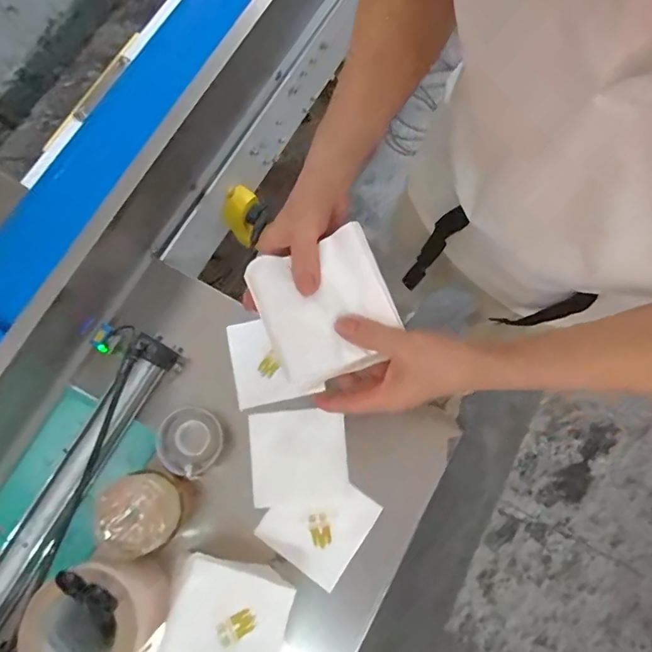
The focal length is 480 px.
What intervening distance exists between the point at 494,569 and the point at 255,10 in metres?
1.339

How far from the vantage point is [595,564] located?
123.9 cm

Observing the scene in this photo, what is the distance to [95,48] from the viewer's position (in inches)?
67.16

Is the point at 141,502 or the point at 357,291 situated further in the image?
the point at 141,502

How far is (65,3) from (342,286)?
1.746 m

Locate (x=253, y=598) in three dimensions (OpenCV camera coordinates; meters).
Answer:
(-0.077, 0.292, 0.517)

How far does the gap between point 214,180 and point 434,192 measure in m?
0.339

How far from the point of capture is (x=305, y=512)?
587 millimetres

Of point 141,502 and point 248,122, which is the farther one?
point 248,122

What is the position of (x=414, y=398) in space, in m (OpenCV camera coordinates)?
(0.077, 0.063, 0.421)

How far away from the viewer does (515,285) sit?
552mm

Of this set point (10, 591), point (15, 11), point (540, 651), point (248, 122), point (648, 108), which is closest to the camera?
point (648, 108)

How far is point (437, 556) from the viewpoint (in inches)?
50.67

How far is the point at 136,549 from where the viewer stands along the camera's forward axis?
49.6 cm

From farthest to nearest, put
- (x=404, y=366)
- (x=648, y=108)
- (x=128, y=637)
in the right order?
(x=128, y=637), (x=404, y=366), (x=648, y=108)

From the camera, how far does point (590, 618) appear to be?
125.4cm

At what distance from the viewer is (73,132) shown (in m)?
0.742

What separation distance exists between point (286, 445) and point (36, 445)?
321 mm

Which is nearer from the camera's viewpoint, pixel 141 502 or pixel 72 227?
pixel 141 502

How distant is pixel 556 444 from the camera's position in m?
1.350

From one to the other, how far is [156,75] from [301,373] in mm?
674

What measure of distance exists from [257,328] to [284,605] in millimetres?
332

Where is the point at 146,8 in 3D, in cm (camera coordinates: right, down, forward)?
(-67.8, -120.2, 182.3)
